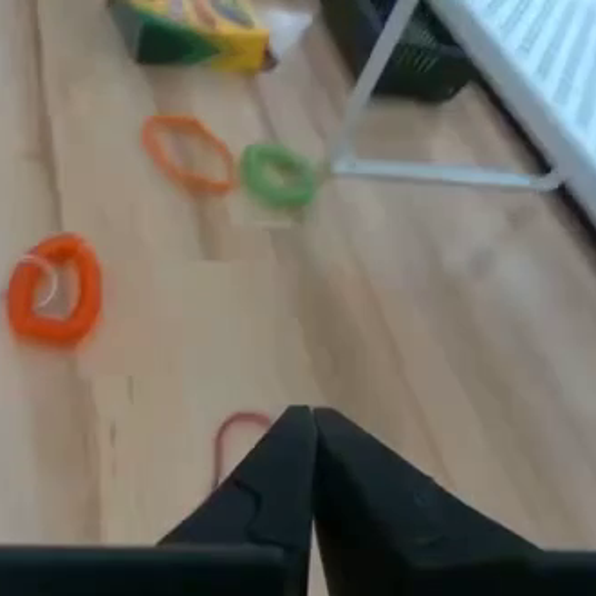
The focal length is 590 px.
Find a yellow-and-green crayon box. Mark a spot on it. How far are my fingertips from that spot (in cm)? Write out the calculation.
Where the fingertips would meet: at (321, 428), depth ~ 10.9 cm
Yellow-and-green crayon box: at (183, 33), depth ~ 39.1 cm
Ahead = object depth - fingertip depth = 39.1 - 10.9 = 28.2 cm
Right of the fingertips ~ -6.5 cm
Down from the fingertips ~ -21.6 cm
Total distance = sqrt(ahead**2 + right**2 + down**2) = sqrt(28.2**2 + (-6.5)**2 + (-21.6)**2) = 36.1 cm
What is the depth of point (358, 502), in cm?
7.1
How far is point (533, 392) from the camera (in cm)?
33.2
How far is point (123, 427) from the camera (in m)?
0.243
